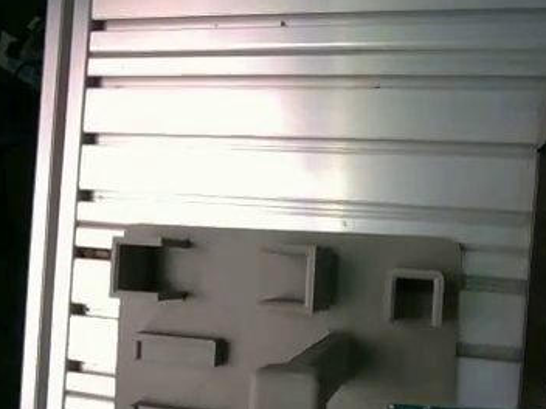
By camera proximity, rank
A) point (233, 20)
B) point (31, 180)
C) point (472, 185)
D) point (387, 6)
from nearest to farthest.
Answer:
point (472, 185) → point (387, 6) → point (233, 20) → point (31, 180)

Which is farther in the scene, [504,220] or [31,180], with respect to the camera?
[31,180]

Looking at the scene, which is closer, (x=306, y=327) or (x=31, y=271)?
(x=306, y=327)

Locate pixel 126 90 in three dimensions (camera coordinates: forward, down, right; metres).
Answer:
(0.429, -0.078, -0.100)

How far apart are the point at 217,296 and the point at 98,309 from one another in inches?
3.69

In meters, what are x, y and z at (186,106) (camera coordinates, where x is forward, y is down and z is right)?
(0.416, -0.065, -0.057)

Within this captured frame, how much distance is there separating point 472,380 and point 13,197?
125.0cm

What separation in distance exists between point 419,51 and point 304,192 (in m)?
0.110

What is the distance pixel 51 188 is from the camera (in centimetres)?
43.7

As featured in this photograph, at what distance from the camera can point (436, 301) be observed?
319 millimetres

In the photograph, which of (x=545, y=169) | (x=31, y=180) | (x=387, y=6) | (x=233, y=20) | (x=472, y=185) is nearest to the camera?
(x=545, y=169)

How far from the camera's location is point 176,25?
16.79 inches

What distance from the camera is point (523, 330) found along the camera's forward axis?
1.099ft

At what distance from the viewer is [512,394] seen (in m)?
0.345

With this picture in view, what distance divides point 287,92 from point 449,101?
0.100 metres

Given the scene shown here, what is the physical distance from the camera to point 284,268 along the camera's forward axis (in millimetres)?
381

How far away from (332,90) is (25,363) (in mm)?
284

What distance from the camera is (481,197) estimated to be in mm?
360

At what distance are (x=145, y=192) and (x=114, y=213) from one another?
26 mm

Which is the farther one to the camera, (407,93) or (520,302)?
(407,93)

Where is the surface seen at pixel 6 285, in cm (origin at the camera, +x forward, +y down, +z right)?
(136.6, 18.3, -59.6)

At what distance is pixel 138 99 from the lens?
426 millimetres

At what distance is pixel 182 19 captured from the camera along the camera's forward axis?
42.5cm
